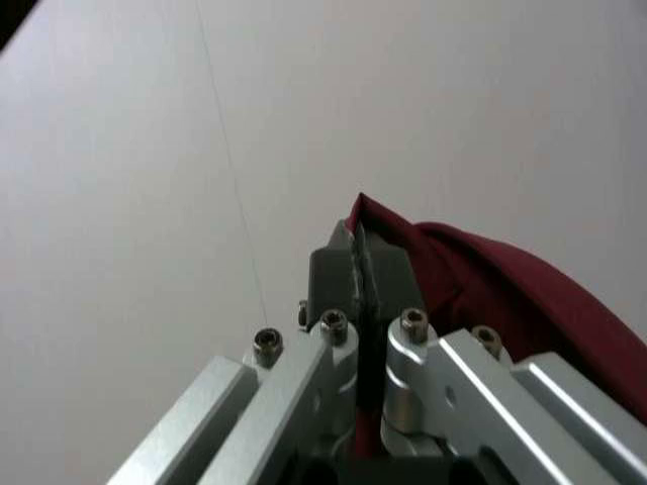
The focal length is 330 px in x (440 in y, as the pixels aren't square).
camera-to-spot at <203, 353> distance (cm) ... 75
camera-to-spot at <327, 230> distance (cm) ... 62
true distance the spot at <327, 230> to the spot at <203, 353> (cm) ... 37
